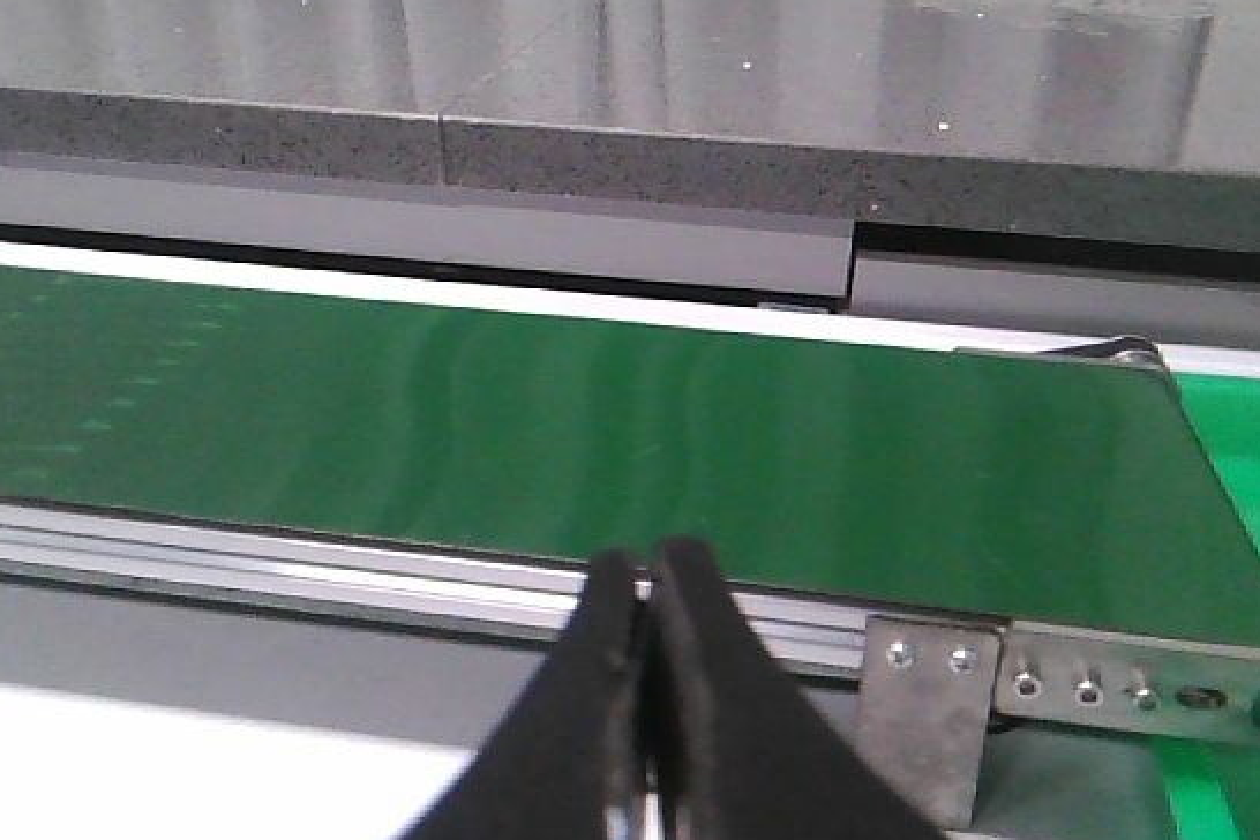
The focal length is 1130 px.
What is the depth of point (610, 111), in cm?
61.7
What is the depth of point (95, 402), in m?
0.376
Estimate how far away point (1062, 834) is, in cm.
31.7
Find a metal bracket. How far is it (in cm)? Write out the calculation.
Pixel: (926, 665)
Edges: (860, 715), (986, 727)
Size in pixels = sqrt((986 - 860)^2 + (727 - 715)^2) = 127 px
Physical size ≈ 3.2 cm
Depth = focal length * physical size / size in pixels = 1130 * 3.2 / 127 = 28.5 cm
